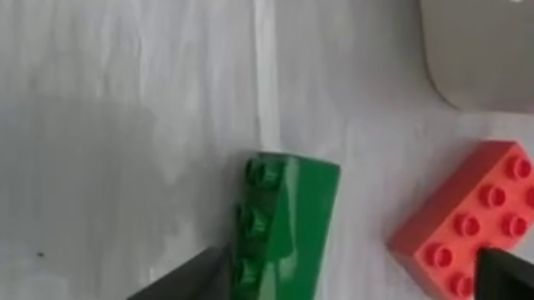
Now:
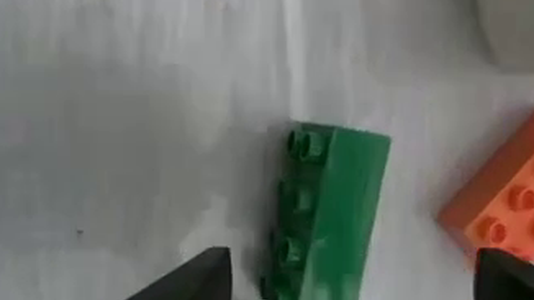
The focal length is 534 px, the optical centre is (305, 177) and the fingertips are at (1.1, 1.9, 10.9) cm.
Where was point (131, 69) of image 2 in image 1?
[99, 101]
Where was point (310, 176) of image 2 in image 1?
[265, 201]
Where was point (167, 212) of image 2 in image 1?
[128, 237]
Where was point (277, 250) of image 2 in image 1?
[234, 272]
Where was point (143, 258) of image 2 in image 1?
[104, 282]
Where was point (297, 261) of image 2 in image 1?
[251, 282]
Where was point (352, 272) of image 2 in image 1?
[305, 293]
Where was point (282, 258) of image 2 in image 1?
[237, 280]
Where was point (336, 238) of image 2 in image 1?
[288, 260]
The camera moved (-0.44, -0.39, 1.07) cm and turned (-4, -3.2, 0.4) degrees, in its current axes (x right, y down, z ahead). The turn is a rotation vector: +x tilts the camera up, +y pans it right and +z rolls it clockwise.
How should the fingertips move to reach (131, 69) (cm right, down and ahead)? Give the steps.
In image 1: (99, 101)
Lens distortion: small
Without the rotation = (99, 101) rotated by (4, 3.2, -0.4) degrees = (130, 66)
Parallax in y = 66 - 69 = -3 px, too small to triangulate
Depth by eye: about 16.5 cm
Right of the camera = (x - centre x) * depth / focal length = (131 - 305) * 16.5 / 534 = -5.4 cm
Down from the camera = (y - centre y) * depth / focal length = (69 - 177) * 16.5 / 534 = -3.3 cm
From the fingertips = (right, down, depth) - fingertips = (-5.4, -3.3, 16.5) - (1.1, 1.9, 10.9) = (-6.5, -5.2, 5.6) cm
Between the fingers? no
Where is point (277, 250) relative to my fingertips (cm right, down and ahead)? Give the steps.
In image 1: (234, 272)
Lens distortion: small
Without the rotation = (234, 272) rotated by (4, 3.2, -0.4) degrees = (265, 234)
Parallax in y = 234 - 250 = -16 px
Pixels from centre = 234 - 177 = 57 px
Depth = (focal length * move down - pixels from centre * move ahead) / parallax = (534 * (-0.39) - 57 * 1.07) / (-16) = (-208.26 - 60.99) / (-16) = -269.25 / (-16) = 16.8 cm
Right of the camera = (x - centre x) * depth / focal length = (277 - 305) * 16.8 / 534 = -0.9 cm
Down from the camera = (y - centre y) * depth / focal length = (250 - 177) * 16.8 / 534 = 2.3 cm
From the fingertips = (right, down, depth) - fingertips = (-0.9, 2.3, 16.8) - (1.1, 1.9, 10.9) = (-2.0, 0.4, 5.9) cm
Between the fingers? no
